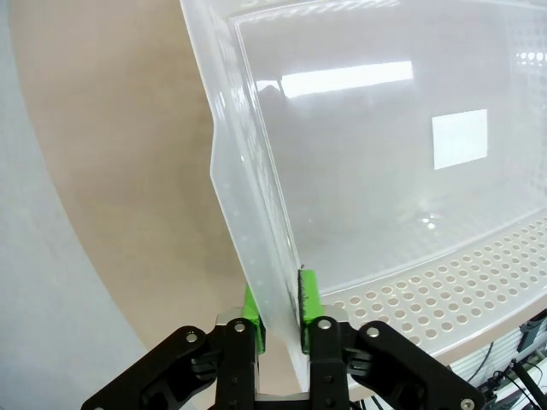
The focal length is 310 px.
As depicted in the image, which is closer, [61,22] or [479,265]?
[61,22]

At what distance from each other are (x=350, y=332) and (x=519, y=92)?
0.705ft

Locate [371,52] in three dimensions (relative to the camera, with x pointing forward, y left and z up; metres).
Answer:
(0.152, -0.055, 0.087)

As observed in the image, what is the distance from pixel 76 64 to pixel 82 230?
0.345ft

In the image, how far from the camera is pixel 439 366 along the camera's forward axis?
7.8 centimetres

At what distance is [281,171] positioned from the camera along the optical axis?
176 mm

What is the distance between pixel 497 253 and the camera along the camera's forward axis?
19.6cm

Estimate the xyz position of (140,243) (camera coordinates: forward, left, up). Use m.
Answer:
(0.186, 0.085, -0.022)

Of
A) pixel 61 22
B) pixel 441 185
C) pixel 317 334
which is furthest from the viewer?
pixel 441 185

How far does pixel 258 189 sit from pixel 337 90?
91 millimetres

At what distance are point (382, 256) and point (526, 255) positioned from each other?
0.407 ft

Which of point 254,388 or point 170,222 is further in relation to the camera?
point 170,222

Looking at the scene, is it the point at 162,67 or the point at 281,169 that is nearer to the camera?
the point at 162,67

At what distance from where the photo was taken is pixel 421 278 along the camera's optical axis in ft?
0.665

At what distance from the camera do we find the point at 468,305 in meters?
0.169

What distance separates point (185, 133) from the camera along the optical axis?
0.530ft

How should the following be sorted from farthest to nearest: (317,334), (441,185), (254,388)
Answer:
1. (441,185)
2. (317,334)
3. (254,388)

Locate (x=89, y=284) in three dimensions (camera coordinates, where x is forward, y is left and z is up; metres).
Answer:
(0.195, 0.135, -0.055)

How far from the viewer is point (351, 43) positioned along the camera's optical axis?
0.490 ft

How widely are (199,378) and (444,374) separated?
82mm

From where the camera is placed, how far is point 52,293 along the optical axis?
0.644 ft

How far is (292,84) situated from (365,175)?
7.0 cm

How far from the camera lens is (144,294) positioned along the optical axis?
0.203 metres
